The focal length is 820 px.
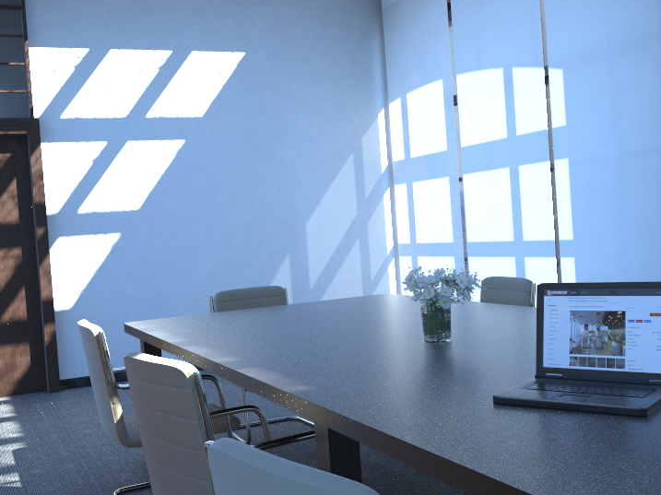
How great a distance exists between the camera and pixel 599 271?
600 cm

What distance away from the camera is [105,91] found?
7.53 m

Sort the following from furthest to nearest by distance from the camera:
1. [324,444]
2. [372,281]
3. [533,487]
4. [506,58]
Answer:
[372,281]
[506,58]
[324,444]
[533,487]

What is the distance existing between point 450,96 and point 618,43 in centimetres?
211

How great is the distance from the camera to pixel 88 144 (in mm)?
7458

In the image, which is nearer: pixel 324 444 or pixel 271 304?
pixel 324 444

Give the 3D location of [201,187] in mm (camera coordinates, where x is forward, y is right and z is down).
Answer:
(7897, -1249, -580)

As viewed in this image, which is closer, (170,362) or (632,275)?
(170,362)

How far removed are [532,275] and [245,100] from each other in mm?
3317

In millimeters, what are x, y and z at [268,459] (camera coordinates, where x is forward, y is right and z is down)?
(1335, -101, 347)

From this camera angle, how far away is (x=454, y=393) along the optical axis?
2269mm

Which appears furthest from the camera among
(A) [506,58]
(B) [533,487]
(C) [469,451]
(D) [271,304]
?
(A) [506,58]

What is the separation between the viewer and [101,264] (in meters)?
7.50

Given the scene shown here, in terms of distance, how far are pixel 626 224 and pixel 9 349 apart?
524cm

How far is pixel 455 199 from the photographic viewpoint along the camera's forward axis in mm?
7632

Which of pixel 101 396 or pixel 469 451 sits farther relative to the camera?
pixel 101 396

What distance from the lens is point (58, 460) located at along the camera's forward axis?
4.93 meters

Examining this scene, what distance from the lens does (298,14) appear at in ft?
27.3

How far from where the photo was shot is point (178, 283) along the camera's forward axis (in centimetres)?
780

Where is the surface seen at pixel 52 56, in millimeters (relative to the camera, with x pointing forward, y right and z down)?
(7331, -2503, -1716)

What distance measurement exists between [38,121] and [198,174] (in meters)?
1.53

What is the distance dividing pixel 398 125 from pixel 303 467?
24.4 feet

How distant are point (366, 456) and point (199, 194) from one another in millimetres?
4008
